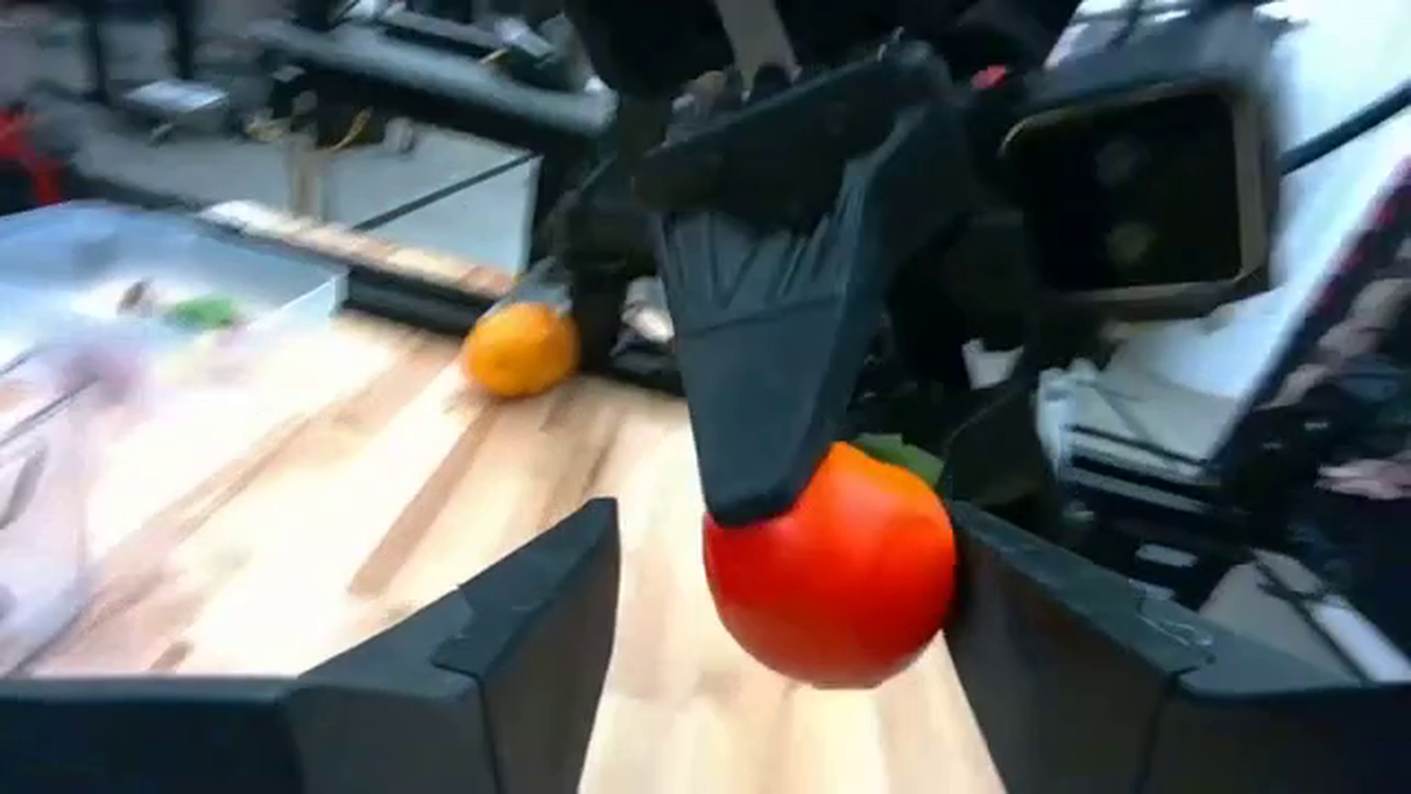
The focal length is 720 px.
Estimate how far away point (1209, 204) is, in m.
0.140
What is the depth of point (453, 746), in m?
0.054
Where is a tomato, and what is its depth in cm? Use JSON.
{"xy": [832, 561], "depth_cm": 8.7}
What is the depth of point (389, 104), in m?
0.898
